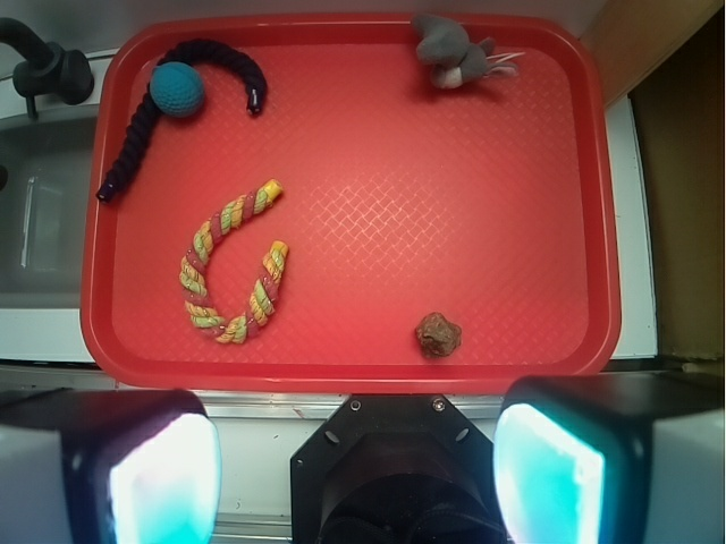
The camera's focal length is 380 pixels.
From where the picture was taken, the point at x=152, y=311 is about 0.297 metres away.
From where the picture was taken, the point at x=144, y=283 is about 0.299 metres away.
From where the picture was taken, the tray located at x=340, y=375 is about 0.276 metres away.
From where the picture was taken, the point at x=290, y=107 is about 0.309 metres away.
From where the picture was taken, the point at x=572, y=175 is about 0.298 metres away.
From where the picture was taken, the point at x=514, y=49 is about 0.311 metres away.
